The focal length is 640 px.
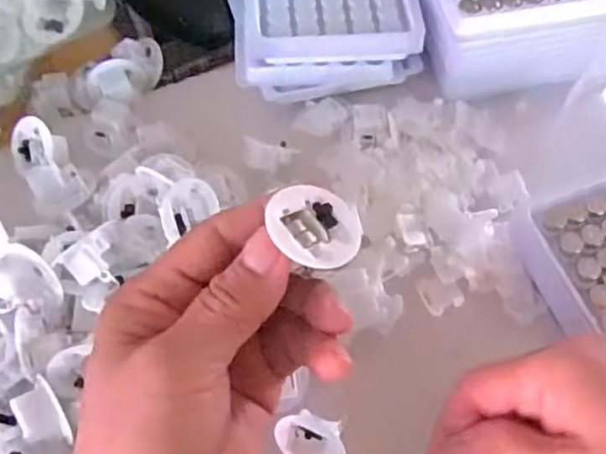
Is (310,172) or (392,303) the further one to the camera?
(310,172)

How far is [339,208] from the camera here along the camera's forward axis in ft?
0.73

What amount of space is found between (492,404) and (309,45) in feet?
0.75

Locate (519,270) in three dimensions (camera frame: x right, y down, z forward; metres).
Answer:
(0.112, 0.023, 0.318)

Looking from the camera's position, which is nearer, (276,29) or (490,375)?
(490,375)

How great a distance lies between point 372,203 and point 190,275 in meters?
0.14

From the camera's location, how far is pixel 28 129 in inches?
14.40

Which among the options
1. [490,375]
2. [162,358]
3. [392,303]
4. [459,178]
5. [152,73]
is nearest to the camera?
[162,358]

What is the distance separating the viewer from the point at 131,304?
21.7 centimetres

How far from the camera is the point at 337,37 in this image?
37.0cm

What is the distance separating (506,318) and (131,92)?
0.804ft

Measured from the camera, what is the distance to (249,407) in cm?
23.4

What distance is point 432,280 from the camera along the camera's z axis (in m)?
0.32

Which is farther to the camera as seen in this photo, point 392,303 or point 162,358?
point 392,303

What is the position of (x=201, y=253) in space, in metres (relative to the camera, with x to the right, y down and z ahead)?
(-0.035, 0.010, 0.228)

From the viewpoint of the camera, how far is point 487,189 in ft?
1.15

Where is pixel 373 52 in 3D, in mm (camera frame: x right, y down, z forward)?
(42, -98, 376)

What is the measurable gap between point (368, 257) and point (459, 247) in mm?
49

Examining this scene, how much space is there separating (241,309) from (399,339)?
0.13 metres

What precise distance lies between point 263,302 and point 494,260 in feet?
0.52

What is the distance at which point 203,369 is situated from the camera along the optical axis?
0.20 meters

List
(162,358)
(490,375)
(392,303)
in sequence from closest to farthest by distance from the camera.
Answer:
1. (162,358)
2. (490,375)
3. (392,303)

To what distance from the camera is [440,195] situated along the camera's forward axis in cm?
33.8
